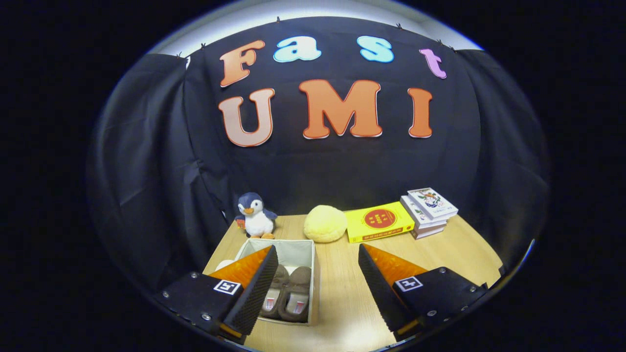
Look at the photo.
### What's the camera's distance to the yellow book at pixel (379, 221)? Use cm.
Somewhere near 57.1 cm.

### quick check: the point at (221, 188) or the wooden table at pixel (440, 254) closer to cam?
The nearer one is the wooden table at pixel (440, 254).

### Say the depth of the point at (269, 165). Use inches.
Depth: 30.3 in.

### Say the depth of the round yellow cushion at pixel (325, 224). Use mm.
522 mm, roughly.

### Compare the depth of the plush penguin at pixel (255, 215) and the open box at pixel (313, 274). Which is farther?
The plush penguin is the farther one.

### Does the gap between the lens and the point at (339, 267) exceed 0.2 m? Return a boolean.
True

